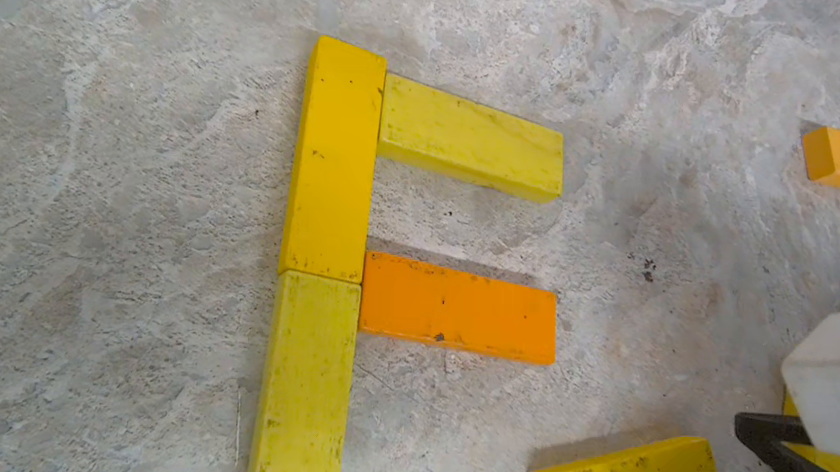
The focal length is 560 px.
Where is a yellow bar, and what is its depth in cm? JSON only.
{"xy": [302, 417], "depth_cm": 18.1}
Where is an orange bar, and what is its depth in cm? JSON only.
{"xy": [435, 305], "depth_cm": 20.8}
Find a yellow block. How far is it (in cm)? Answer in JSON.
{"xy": [446, 135], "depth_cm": 22.7}
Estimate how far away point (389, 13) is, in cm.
24.7
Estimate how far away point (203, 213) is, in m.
0.198
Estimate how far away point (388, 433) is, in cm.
20.4
